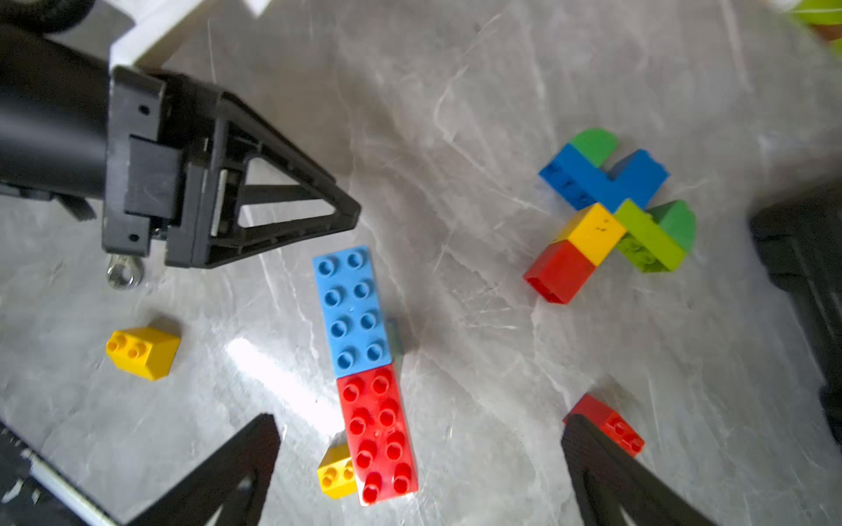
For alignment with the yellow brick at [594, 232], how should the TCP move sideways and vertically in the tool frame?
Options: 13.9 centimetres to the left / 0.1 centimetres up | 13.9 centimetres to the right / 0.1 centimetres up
13.9 centimetres to the right / 0.1 centimetres up

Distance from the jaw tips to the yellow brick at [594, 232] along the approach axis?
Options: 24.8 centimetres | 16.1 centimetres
16.1 centimetres

